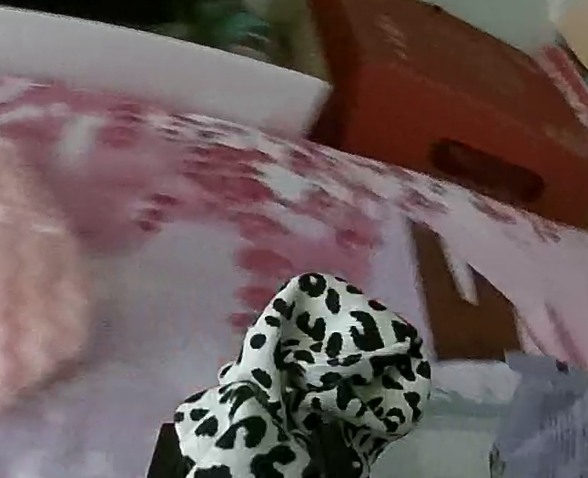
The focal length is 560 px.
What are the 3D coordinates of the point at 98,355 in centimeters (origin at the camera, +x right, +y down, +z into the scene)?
(-8.5, 5.0, 23.0)

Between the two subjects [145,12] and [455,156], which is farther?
[455,156]

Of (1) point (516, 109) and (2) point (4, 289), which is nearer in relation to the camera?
(2) point (4, 289)

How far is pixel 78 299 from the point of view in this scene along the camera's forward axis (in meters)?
0.218

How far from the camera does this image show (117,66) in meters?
0.357

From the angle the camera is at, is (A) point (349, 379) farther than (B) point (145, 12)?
No

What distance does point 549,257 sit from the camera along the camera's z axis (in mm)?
435

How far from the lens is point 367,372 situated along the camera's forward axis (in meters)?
0.122

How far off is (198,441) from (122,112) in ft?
0.984

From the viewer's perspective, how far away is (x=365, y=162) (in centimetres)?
41.7

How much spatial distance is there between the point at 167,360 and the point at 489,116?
38.7 cm

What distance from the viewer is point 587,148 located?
566 millimetres

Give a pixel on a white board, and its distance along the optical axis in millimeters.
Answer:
(65, 55), 344 millimeters

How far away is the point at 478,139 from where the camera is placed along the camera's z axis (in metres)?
0.503

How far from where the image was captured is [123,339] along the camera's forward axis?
0.241 metres

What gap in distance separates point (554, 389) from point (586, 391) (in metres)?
0.011

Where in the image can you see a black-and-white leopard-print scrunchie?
[293,428]

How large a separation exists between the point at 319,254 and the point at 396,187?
112mm

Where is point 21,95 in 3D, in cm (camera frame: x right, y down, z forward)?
(-17.1, -9.6, 32.0)
